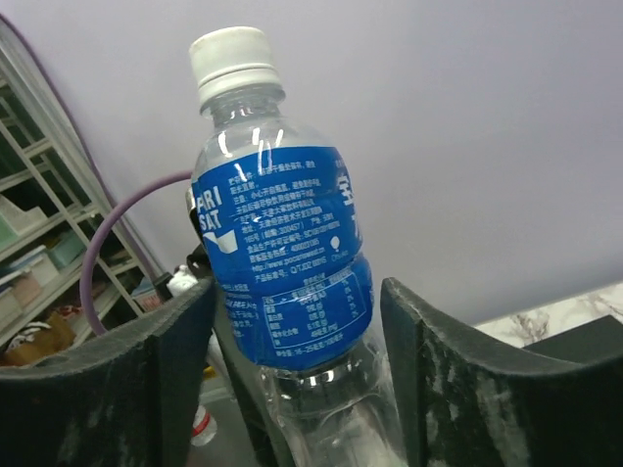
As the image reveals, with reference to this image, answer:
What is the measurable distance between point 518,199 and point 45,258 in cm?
246.3

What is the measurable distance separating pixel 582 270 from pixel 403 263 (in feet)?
1.19

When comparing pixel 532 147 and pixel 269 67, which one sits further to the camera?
pixel 532 147

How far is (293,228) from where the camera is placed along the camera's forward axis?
0.13 metres

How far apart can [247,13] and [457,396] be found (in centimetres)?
66.9

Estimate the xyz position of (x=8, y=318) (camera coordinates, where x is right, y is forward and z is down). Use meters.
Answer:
(-1.530, 1.926, 0.430)

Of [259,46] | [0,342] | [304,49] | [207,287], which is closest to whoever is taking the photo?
[207,287]

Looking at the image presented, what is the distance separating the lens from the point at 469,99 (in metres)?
0.64

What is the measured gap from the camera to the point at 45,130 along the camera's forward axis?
687mm

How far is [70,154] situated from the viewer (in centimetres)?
70.4

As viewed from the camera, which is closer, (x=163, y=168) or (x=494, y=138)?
(x=494, y=138)

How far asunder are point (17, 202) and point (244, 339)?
275.8 centimetres

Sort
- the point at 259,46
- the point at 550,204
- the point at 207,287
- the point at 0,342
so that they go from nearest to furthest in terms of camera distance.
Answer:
the point at 207,287 < the point at 259,46 < the point at 550,204 < the point at 0,342

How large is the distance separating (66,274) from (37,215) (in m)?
0.38

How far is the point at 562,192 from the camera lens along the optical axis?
0.70 meters

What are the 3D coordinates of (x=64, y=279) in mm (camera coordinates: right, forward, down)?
(-1430, 2210, 266)

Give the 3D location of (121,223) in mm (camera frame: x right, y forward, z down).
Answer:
(-372, 752, -19)

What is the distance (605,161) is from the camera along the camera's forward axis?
668 mm

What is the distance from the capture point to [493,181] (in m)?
0.69

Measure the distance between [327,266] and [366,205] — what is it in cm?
60.0

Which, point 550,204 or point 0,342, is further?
point 0,342

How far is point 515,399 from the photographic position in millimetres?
47

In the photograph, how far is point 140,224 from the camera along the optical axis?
76.8cm
